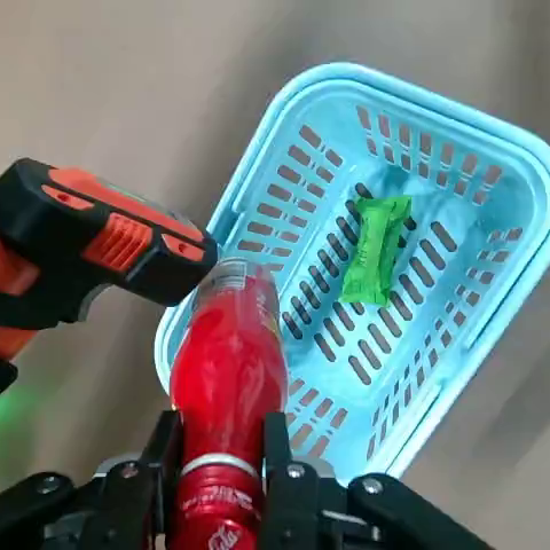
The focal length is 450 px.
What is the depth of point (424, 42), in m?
0.478
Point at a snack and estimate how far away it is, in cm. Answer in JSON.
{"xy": [372, 248], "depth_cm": 46.1}
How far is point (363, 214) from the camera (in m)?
0.471
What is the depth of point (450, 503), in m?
0.475
